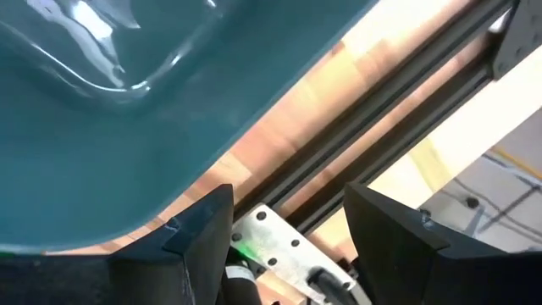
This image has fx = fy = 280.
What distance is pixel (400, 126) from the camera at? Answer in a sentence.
Pixel (400, 126) is at a depth of 274 mm.
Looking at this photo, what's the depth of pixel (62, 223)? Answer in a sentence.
By my estimate, pixel (62, 223) is 104 mm from the camera.
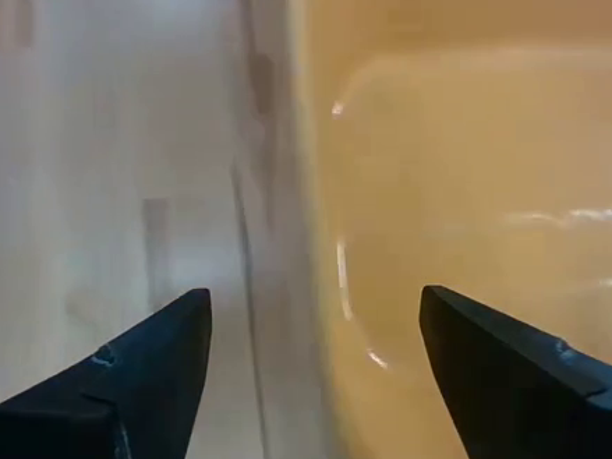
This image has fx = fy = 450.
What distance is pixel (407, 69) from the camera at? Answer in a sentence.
Pixel (407, 69) is at a depth of 213 mm.
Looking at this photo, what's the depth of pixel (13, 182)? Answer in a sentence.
By my estimate, pixel (13, 182) is 202 mm from the camera.
